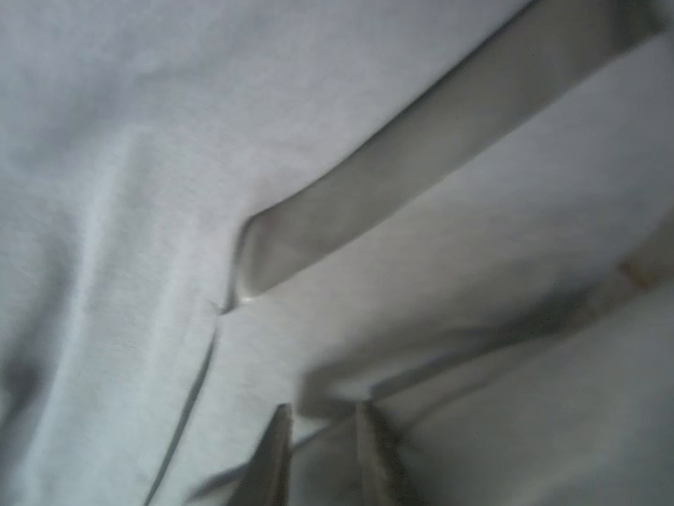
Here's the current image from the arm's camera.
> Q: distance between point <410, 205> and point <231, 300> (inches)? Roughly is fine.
3
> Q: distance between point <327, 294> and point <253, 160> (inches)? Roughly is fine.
2
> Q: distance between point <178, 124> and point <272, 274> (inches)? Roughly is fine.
2
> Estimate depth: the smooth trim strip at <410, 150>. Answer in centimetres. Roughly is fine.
10
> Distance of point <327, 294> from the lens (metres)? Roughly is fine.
0.11
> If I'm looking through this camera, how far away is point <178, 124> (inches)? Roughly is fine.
4
